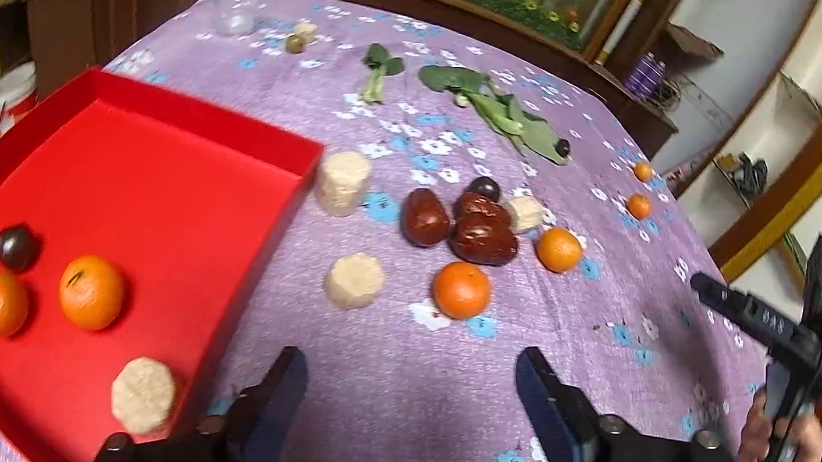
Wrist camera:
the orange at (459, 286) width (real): 0.034 m
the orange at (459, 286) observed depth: 0.199 m
